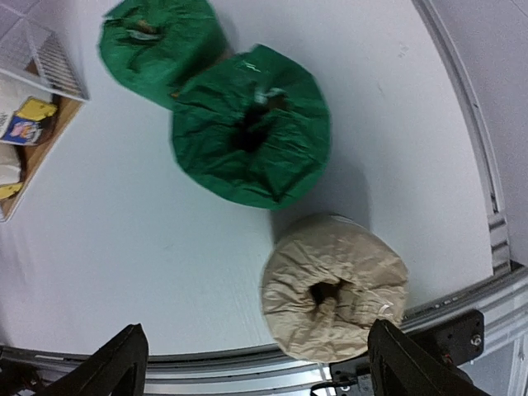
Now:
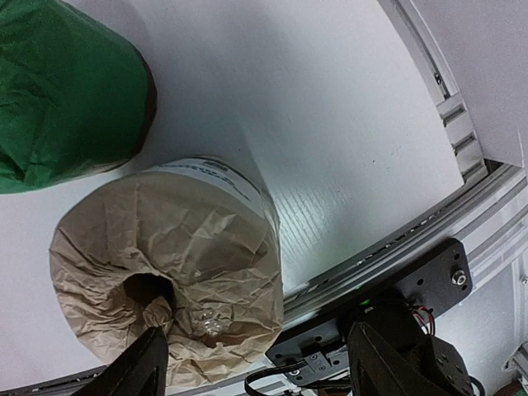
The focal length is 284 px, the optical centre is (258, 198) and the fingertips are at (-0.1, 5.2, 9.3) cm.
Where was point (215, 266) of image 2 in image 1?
[383, 282]
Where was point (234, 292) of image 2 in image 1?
[387, 298]
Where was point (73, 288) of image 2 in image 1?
[287, 279]
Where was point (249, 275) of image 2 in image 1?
[397, 290]
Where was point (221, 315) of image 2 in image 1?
[374, 310]
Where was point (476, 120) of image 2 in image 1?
[510, 231]
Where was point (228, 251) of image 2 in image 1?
[389, 276]
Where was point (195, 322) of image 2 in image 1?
[358, 313]
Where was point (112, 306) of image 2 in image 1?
[306, 296]
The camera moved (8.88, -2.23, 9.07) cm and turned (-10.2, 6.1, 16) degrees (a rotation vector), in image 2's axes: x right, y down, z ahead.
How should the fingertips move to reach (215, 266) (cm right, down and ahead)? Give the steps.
Match in image 1: (383, 282)
Lens distortion: too large to triangulate
Depth by eye ≈ 9.7 cm
Right of the camera = (x − centre x) × depth ÷ focal length = (215 − 258) × 9.7 ÷ 284 = -1.5 cm
Down from the camera = (y − centre y) × depth ÷ focal length = (266 − 198) × 9.7 ÷ 284 = 2.3 cm
Offset = (right, down, depth) − fingertips = (-1.5, 2.3, 9.7) − (-0.1, 5.2, 9.3) = (-1.4, -2.9, 0.4) cm
Would closing now pinch that exact spot? no
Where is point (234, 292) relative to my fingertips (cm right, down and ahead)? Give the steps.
Match in image 1: (387, 298)
Lens distortion: too large to triangulate
Depth by eye ≈ 9.8 cm
Right of the camera ≈ -0.8 cm
Down from the camera ≈ 3.4 cm
Offset = (right, down, depth) − fingertips = (-0.8, 3.4, 9.8) − (-0.1, 5.2, 9.3) = (-0.7, -1.8, 0.5) cm
Would closing now pinch that exact spot? maybe
